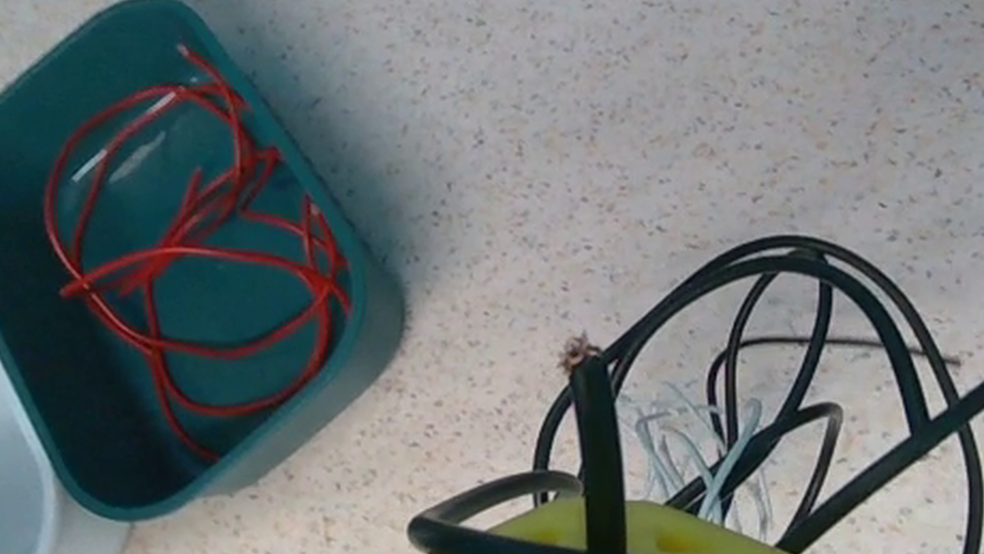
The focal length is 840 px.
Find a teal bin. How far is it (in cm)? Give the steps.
Location: (86, 386)
Edges: (7, 368), (303, 156)
Apparent size = √((303 - 7)² + (368 - 156)²) = 364 px
Real size ≈ 16.7 cm
Depth = focal length · real size / apparent size = 840 · 16.7 / 364 = 38.5 cm
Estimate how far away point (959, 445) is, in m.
0.342
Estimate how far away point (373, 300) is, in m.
0.357
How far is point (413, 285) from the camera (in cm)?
41.6
